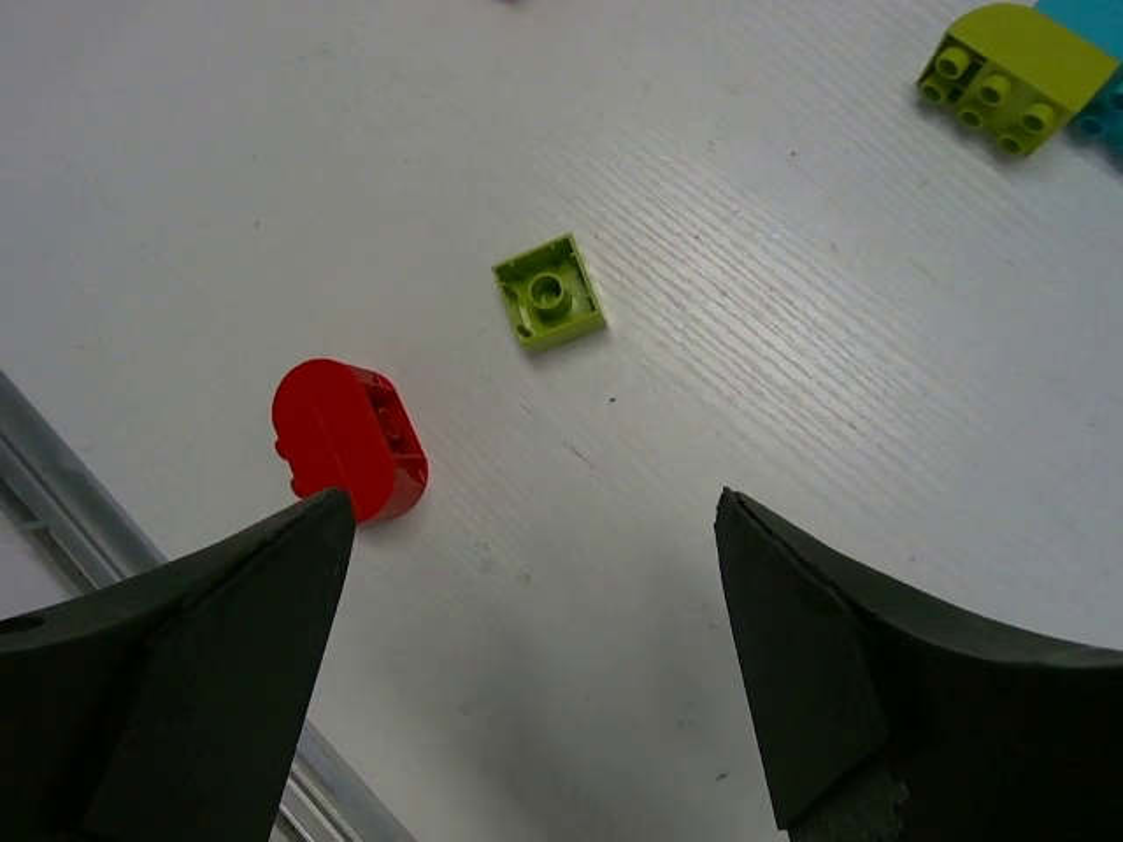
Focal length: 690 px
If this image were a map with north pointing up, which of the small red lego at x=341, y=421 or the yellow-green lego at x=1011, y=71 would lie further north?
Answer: The yellow-green lego
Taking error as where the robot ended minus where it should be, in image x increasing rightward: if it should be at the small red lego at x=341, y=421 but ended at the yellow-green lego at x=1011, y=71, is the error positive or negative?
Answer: Positive
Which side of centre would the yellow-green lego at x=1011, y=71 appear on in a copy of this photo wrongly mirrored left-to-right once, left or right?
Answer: Left
